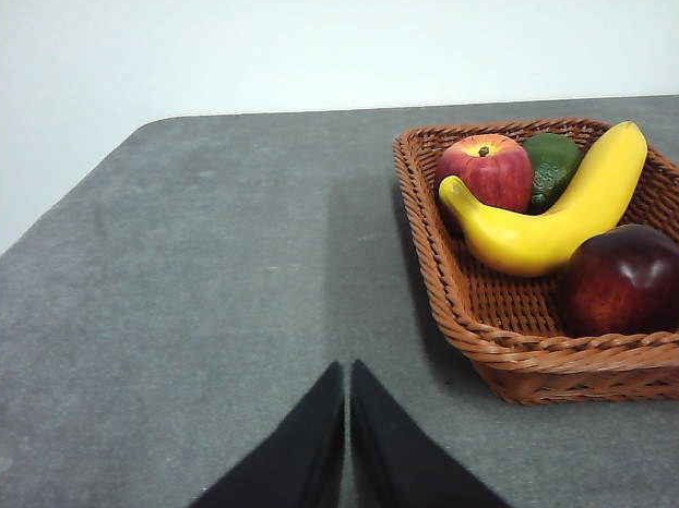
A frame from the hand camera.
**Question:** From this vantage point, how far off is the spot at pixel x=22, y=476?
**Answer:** Close to 23.2 centimeters.

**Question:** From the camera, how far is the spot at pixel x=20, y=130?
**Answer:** Roughly 69.9 centimeters.

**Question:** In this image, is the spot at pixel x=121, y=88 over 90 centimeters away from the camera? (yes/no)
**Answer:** no

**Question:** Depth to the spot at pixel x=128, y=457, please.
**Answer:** Roughly 23.8 centimeters from the viewpoint.

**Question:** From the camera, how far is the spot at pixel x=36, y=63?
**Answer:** 65.3 centimeters from the camera.

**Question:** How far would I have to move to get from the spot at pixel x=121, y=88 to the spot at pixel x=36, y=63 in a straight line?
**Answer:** That's roughly 10.7 centimeters.

